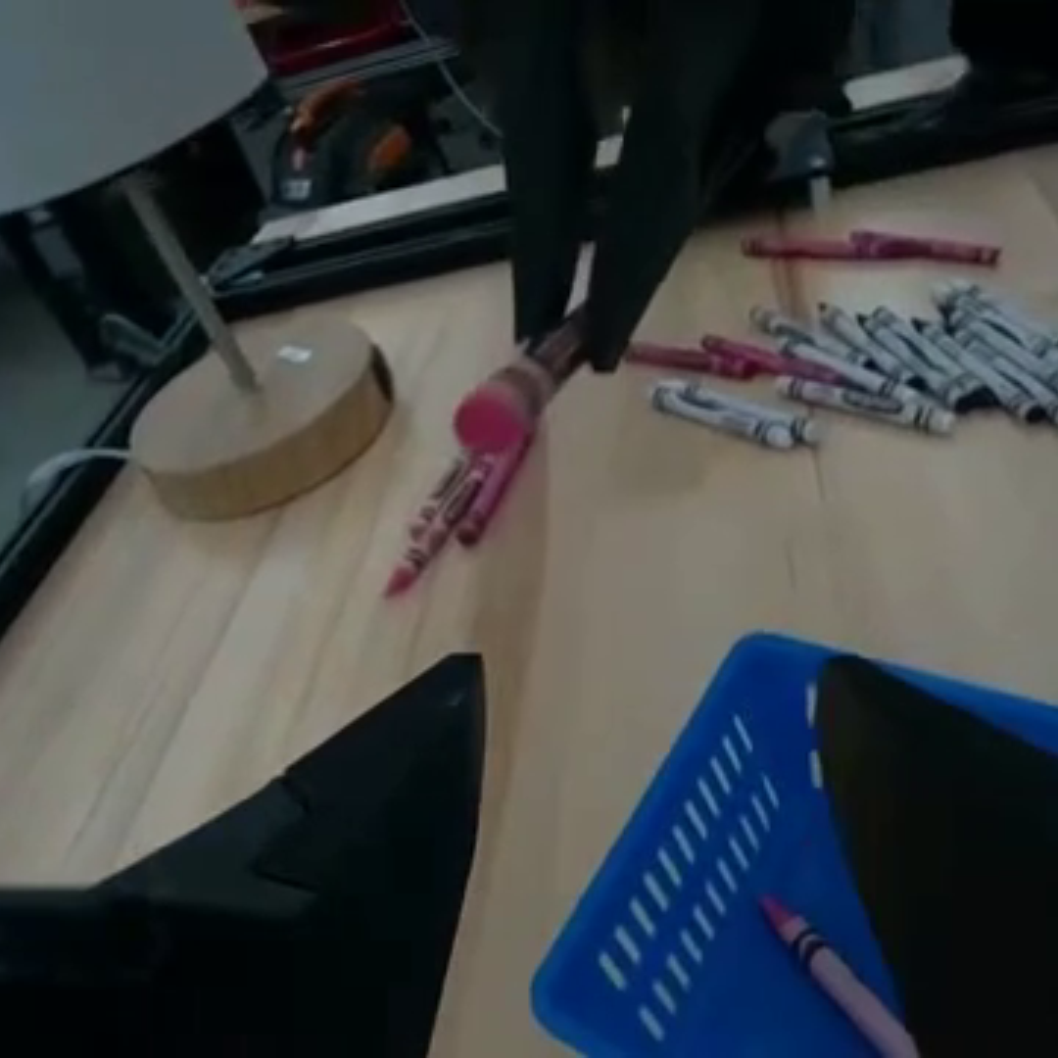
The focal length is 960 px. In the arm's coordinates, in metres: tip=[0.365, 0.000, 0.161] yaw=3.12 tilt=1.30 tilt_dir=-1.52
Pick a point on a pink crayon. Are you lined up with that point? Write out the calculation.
Pink crayon: at (847, 988)
Spot straight below the gripper: below the image
Gap right in the image ≈ 0.015 m
Gap up in the image ≈ 0.044 m
Image right, in the arm's axes = (cos(yaw), sin(yaw)) = (cos(3.12), sin(3.12)) = (-1.000, 0.022)
Image up, in the arm's axes = (-sin(yaw), cos(yaw)) = (-0.022, -1.000)
Move = gap right × image right + gap up × image up = 0.015 × (-1.000, 0.022) + 0.044 × (-0.022, -1.000) = (-0.016, -0.044) m
New position = tip + move = (0.365, 0.000) + (-0.016, -0.044) = (0.349, -0.044) m
Length of the move = √((-0.016)² + (-0.044)²) = 0.047 m
Lined up (within 0.02 m)? 0.047 ≥ 0.02, so no
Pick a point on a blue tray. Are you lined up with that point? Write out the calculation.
Blue tray: at (671, 980)
Spot straight below the gripper: below the image
Gap right in the image ≈ -0.026 m
Gap up in the image ≈ 0.048 m
Image right, in the arm's axes = (cos(yaw), sin(yaw)) = (cos(3.12), sin(3.12)) = (-1.000, 0.022)
Image up, in the arm's axes = (-sin(yaw), cos(yaw)) = (-0.022, -1.000)
Move = gap right × image right + gap up × image up = -0.026 × (-1.000, 0.022) + 0.048 × (-0.022, -1.000) = (0.025, -0.049) m
New position = tip + move = (0.365, 0.000) + (0.025, -0.049) = (0.390, -0.049) m
Length of the move = √(0.025² + (-0.049)²) = 0.055 m
Lined up (within 0.02 m)? 0.055 ≥ 0.02, so no
